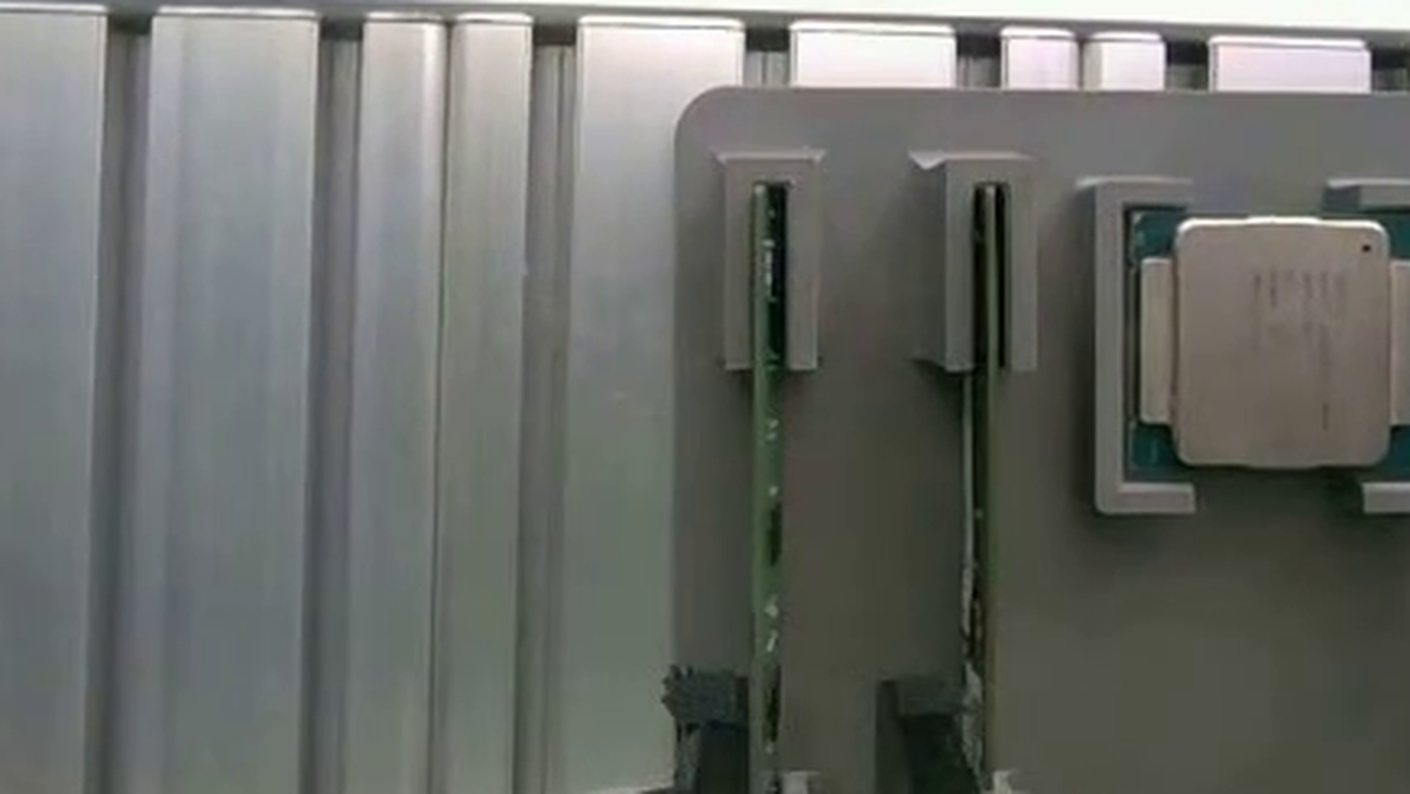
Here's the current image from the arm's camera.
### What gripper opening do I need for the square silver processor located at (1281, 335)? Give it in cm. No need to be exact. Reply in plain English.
From the image, the width of the square silver processor located at (1281, 335) is estimated at 4 cm.

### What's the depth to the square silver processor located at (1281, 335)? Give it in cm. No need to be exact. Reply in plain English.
Looking through the camera, the square silver processor located at (1281, 335) is about 22 cm away.

